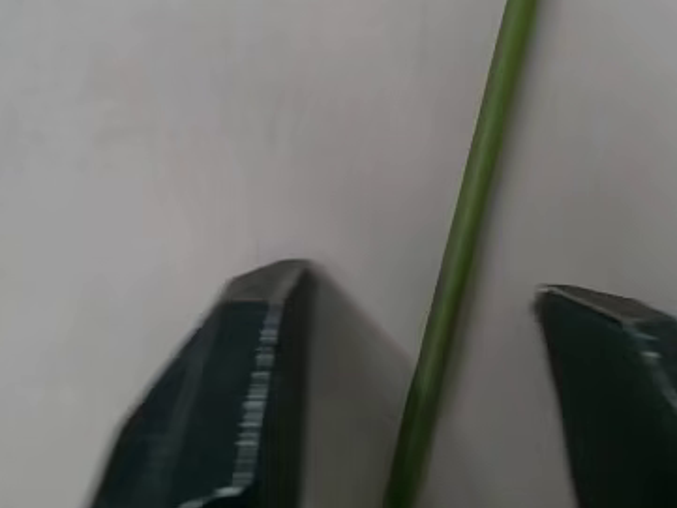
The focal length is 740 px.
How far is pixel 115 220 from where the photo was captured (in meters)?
0.109

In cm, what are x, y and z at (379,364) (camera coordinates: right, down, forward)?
(0.6, 1.5, 10.2)

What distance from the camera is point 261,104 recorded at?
108 mm

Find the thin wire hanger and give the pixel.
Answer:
(475, 222)

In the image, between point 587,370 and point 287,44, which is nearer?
point 587,370

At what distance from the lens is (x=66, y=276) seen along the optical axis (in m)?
0.109

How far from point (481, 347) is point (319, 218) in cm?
2.9

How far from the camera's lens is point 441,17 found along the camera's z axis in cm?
10.6

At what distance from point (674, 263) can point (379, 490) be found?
5.1 cm

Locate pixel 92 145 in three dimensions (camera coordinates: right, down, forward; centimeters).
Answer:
(-3.6, -1.6, 11.0)

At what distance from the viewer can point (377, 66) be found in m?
0.107

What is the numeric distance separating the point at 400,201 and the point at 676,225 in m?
0.039

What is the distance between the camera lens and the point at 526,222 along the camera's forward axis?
0.101 m

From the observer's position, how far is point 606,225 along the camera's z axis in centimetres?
10.1

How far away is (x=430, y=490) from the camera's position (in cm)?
9.8
